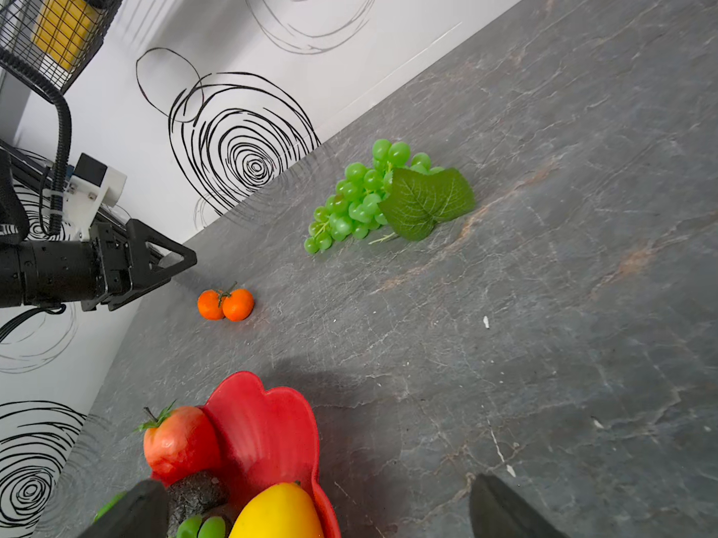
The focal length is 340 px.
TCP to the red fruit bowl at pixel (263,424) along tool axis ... 16.2 cm
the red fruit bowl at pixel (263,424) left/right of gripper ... Left
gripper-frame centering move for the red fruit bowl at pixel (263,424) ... 4.5 cm to the left, then 14.1 cm down
